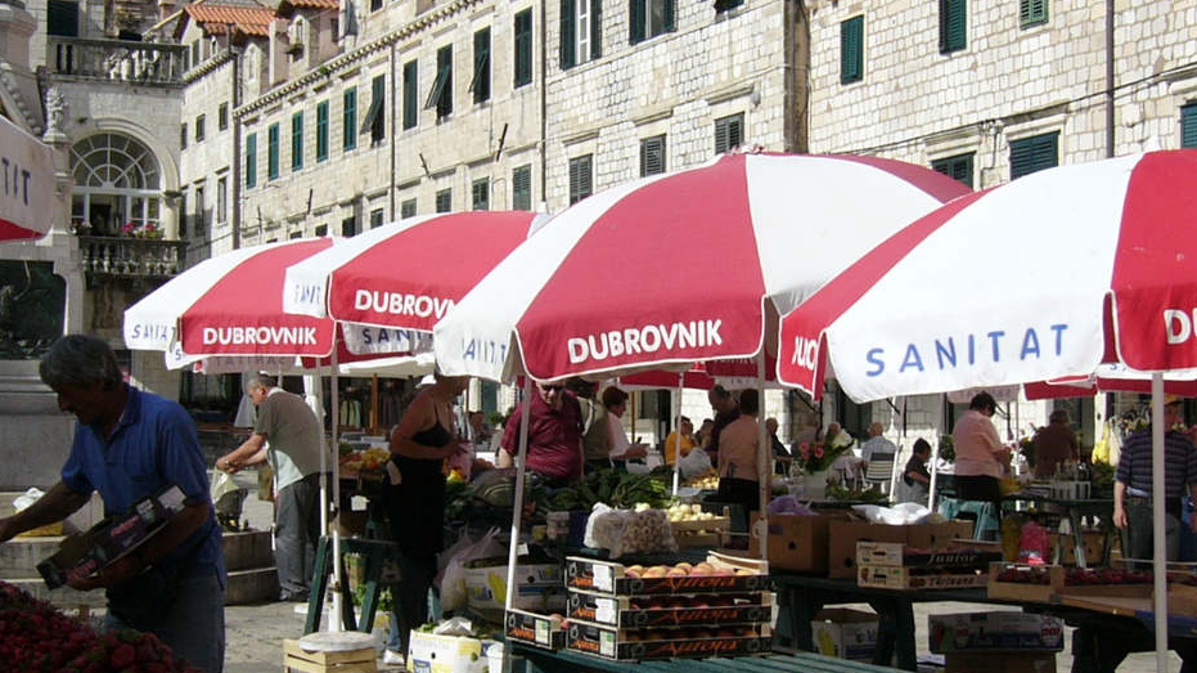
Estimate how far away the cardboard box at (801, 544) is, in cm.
853.1
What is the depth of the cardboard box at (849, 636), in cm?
851.6
